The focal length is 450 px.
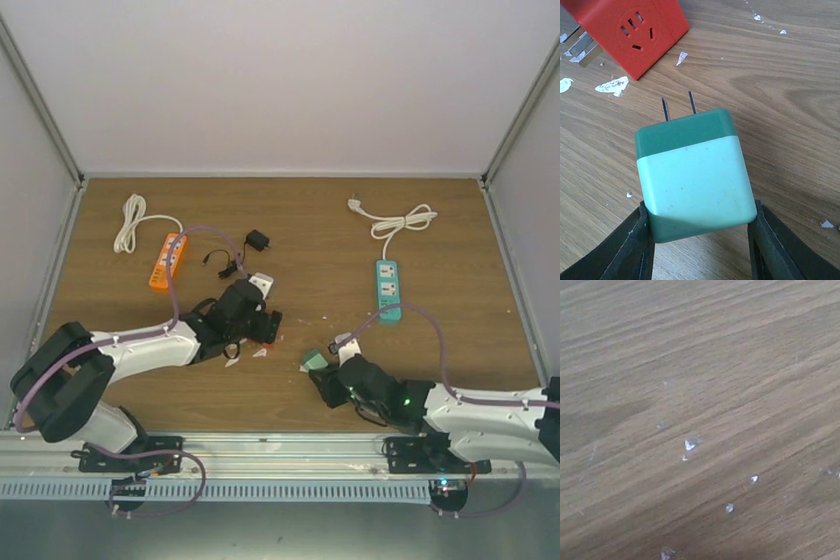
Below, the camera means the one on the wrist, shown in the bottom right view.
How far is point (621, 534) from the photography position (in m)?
0.16

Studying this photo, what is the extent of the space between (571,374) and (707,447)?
0.205 feet

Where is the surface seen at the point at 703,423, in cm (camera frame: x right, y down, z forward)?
(0.2, 0.1, 17.8)

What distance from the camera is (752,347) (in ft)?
0.63

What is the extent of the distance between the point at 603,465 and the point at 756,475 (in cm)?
5.8

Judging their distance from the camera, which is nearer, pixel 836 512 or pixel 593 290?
pixel 836 512

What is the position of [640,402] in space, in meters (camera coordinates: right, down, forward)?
(-0.023, -0.007, 0.182)

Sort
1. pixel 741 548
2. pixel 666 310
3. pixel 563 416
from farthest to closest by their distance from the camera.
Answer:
1. pixel 666 310
2. pixel 563 416
3. pixel 741 548

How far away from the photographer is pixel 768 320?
0.652ft

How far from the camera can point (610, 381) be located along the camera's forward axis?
0.18 metres

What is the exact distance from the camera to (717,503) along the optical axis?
0.17m

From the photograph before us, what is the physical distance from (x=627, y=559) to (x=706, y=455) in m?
0.05

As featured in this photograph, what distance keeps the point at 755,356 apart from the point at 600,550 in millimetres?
99

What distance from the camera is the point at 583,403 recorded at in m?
0.18

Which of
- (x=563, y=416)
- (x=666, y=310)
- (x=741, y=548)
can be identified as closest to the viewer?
(x=741, y=548)

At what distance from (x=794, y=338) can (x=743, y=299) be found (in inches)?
1.15

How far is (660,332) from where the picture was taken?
19.5 centimetres

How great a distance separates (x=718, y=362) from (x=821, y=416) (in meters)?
0.05

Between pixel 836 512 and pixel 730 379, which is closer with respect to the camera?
pixel 836 512

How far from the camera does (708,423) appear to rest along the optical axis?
0.585ft

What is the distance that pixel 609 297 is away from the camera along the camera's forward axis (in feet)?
0.66

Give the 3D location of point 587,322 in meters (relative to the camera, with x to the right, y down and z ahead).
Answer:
(-0.046, -0.040, 0.196)

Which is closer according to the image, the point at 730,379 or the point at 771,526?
the point at 771,526
